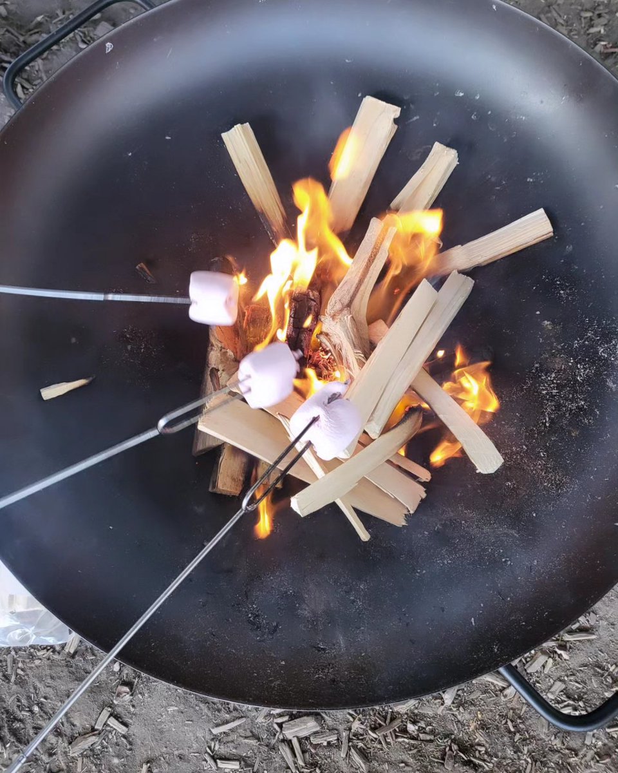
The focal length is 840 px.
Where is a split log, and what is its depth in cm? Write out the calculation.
Position in the image: (277, 440)
Endpoints: (210, 411), (405, 519)
Apparent size = sqrt((405 - 210)^2 + (519 - 411)^2) = 223 px
True size: about 16.5 cm
Distance from the camera = focal length * true size / apparent size = 840 * 16.5 / 223 = 62.2 cm
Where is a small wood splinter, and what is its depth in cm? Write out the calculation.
Position in the image: (63, 388)
Endpoints: (41, 395), (93, 378)
Apparent size = sqrt((93 - 41)^2 + (395 - 378)^2) = 55 px
True size: about 4.0 cm
Distance from the camera = focal length * true size / apparent size = 840 * 4.0 / 55 = 61.1 cm
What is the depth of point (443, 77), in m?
0.608
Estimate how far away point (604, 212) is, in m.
0.603
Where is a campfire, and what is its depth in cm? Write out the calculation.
Position in the image: (358, 328)
Endpoints: (358, 533), (376, 100)
Apparent size = sqrt((376 - 358)^2 + (533 - 100)^2) = 433 px
True size: about 32.9 cm
Distance from the camera = focal length * true size / apparent size = 840 * 32.9 / 433 = 63.8 cm
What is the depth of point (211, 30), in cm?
60.5
